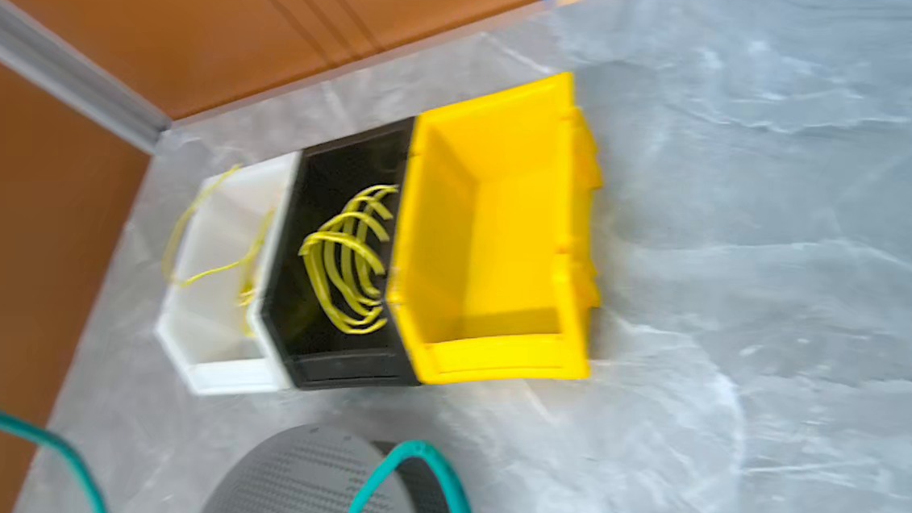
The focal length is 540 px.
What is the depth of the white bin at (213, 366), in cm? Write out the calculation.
True size ≈ 18.3 cm
Edges: (222, 394), (230, 176)
Size in pixels = sqrt((230 - 222)^2 + (394 - 176)^2) = 218 px
Depth = focal length * true size / size in pixels = 540 * 18.3 / 218 = 45.3 cm
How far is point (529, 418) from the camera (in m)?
0.365
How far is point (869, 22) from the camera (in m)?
0.361
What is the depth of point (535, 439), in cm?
35.7
